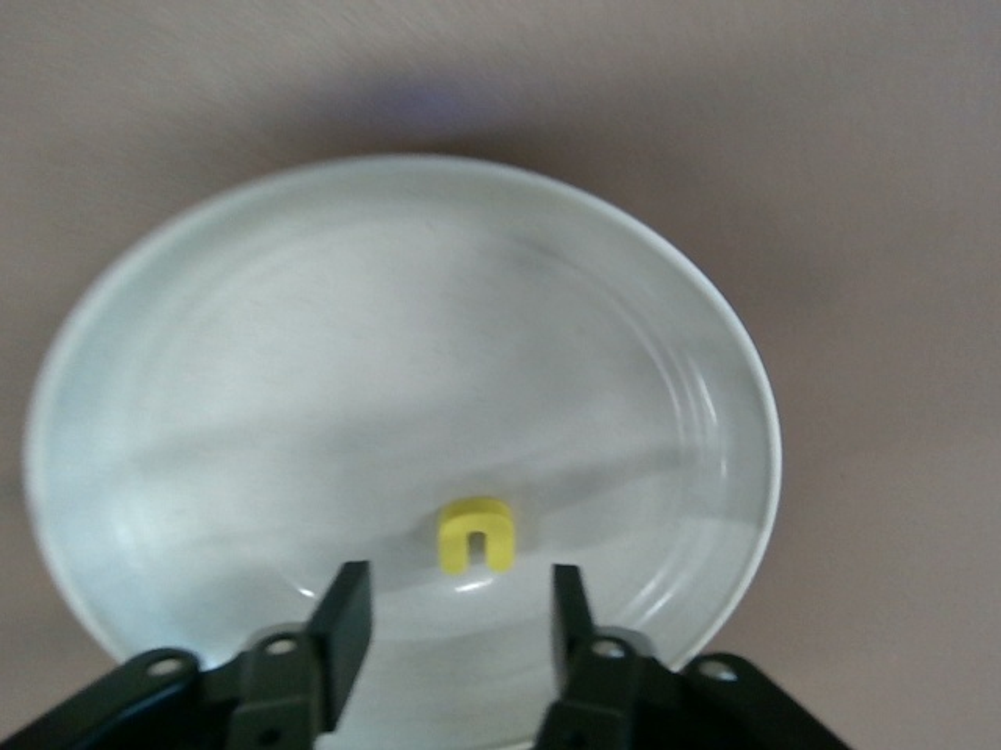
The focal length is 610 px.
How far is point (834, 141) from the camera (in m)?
0.152
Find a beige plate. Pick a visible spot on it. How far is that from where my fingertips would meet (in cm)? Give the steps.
Where the fingertips would meet: at (464, 597), depth ≈ 16.4 cm
Beige plate: at (190, 313), depth ≈ 15.0 cm
Forward = object depth − fingertip depth = 15.0 − 16.4 = -1.4 cm
Right of the fingertips ≈ -6.7 cm
Down from the fingertips ≈ -7.6 cm
Total distance = √(forward² + right² + down²) = √((-1.4)² + (-6.7)² + (-7.6)²) = 10.2 cm
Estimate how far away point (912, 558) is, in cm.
21.8
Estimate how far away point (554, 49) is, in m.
0.139
